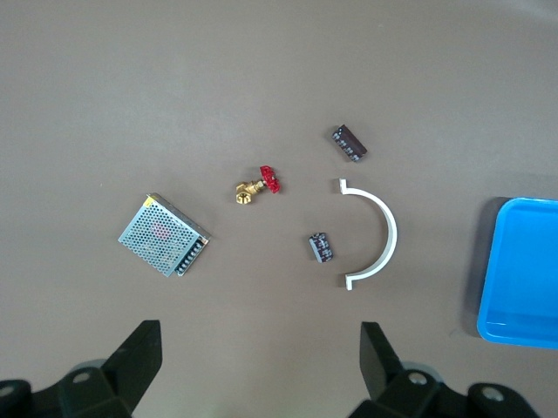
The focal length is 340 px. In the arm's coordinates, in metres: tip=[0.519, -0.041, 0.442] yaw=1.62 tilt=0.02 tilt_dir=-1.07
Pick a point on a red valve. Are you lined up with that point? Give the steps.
Red valve: pixel (268, 176)
Spot straight below the gripper: (281, 222)
Offset right in the image ≈ -0.020 m
Offset up in the image ≈ 0.083 m
Image right, in the arm's axes = (cos(yaw), sin(yaw)) = (cos(1.62), sin(1.62)) = (-0.049, 0.999)
Image up, in the arm's axes = (-sin(yaw), cos(yaw)) = (-0.999, -0.049)
Move = offset right × image right + offset up × image up = -0.020 × (-0.049, 0.999) + 0.083 × (-0.999, -0.049) = (-0.082, -0.024) m
Goal = tip + move = (0.519, -0.041) + (-0.082, -0.024) = (0.437, -0.065) m
Length of the move = √((-0.082)² + (-0.024)²) = 0.085 m
Lined up (within 0.02 m)? 0.085 ≥ 0.02, so no
